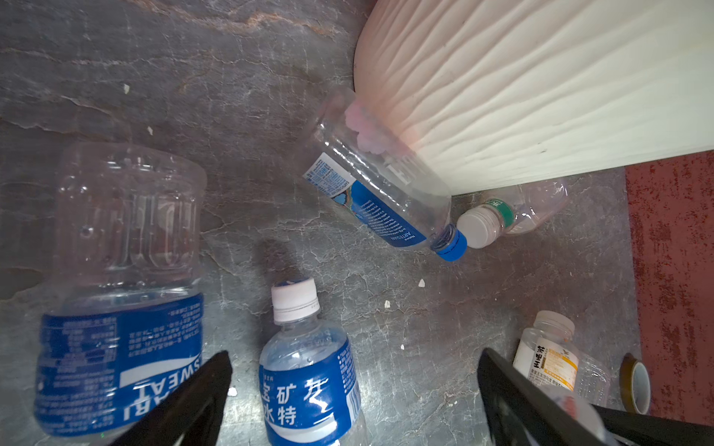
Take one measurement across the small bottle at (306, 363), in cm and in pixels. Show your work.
Real size ≈ 5.9 cm
Edge pixels: (258, 371), (353, 357)
Size in pixels = √((353 - 258)² + (371 - 357)²) = 96 px
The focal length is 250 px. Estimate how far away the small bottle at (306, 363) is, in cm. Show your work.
Distance = focal length · real size / size in pixels = 250 · 5.9 / 96 = 15.4 cm
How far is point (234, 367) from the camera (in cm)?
18.3
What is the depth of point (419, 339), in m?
0.261
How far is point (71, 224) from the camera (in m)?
0.114
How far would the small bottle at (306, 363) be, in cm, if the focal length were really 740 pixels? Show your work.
Distance = focal length · real size / size in pixels = 740 · 5.9 / 96 = 45.5 cm
